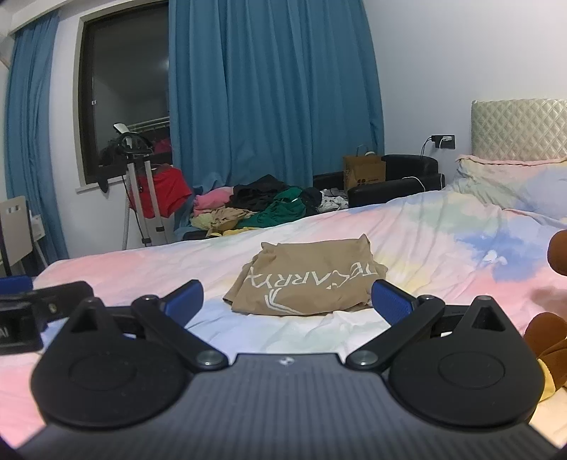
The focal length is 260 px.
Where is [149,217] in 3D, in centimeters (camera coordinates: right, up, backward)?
(-79.0, 1.3, -135.3)

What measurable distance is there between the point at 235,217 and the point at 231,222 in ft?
0.121

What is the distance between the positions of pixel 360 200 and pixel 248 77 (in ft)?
3.702

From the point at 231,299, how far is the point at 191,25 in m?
1.803

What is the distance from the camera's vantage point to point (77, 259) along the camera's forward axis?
2.078ft

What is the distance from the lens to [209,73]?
1.500 meters

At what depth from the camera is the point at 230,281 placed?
1.747 feet

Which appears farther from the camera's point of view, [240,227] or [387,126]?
[387,126]

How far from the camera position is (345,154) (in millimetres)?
1956

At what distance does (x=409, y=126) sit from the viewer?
1.676m

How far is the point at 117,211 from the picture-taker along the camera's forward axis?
1.581 metres

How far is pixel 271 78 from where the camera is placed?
1652mm

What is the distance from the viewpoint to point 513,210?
0.676 metres

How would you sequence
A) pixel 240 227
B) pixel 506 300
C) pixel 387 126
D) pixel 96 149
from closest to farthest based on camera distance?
pixel 506 300
pixel 240 227
pixel 96 149
pixel 387 126

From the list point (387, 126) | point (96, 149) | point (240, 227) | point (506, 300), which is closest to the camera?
point (506, 300)

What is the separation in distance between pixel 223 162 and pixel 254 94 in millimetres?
514

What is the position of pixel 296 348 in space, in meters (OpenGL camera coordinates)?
(0.011, -0.178, -0.333)

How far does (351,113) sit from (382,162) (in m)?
0.498

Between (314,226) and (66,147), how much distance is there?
6.228 ft

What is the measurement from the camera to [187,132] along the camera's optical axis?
1547 mm

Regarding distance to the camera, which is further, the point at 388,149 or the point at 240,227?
the point at 388,149

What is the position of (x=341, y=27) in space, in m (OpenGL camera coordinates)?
(0.421, 1.523, -1.654)

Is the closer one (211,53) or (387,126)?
(211,53)
